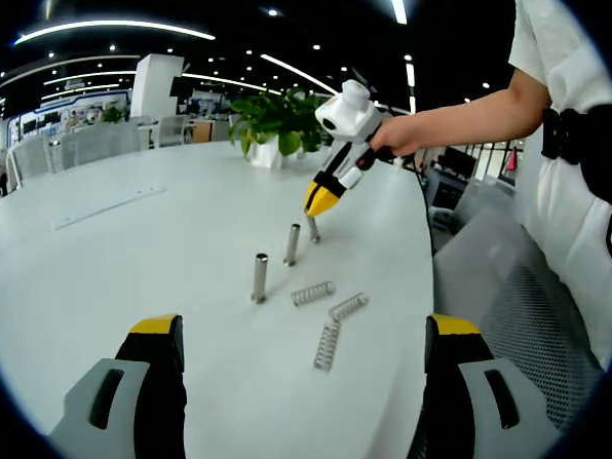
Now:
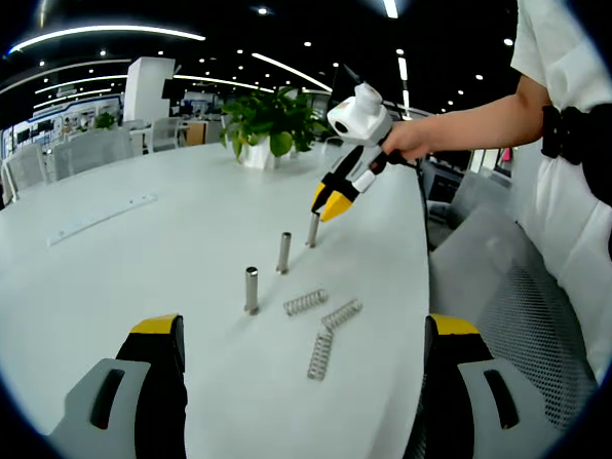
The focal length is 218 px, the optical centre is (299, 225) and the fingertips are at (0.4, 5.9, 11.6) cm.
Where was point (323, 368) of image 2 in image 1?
[330, 357]
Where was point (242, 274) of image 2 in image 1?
[251, 261]
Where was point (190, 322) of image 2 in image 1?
[192, 317]
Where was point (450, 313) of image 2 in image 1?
[452, 313]
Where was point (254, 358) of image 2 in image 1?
[260, 347]
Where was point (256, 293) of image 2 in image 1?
[264, 281]
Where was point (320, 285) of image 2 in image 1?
[328, 278]
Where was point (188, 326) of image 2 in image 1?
[189, 323]
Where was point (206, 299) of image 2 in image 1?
[212, 288]
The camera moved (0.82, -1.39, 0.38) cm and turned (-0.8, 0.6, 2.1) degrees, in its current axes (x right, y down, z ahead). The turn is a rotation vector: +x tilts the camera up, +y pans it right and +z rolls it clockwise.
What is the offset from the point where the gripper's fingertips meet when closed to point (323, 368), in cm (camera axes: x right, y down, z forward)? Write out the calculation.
Same point in image 1: (330, 357)
Lens distortion: too large to triangulate
Depth by eye: about 17.0 cm
Right of the camera: about 2.2 cm
Down from the camera: about 13.2 cm
Offset = (right, down, depth) - fingertips = (2.2, 13.2, 17.0) - (0.4, 5.9, 11.6) = (1.8, 7.3, 5.4) cm
If I closed now, would that point be between the fingertips? no
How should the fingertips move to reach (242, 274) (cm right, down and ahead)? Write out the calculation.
Same point in image 1: (251, 261)
Lens distortion: too large to triangulate
Depth by eye: about 26.9 cm
Right of the camera: about -7.3 cm
Down from the camera: about 6.3 cm
Offset = (right, down, depth) - fingertips = (-7.3, 6.3, 26.9) - (0.4, 5.9, 11.6) = (-7.7, 0.4, 15.3) cm
If I closed now, would that point be between the fingertips? no
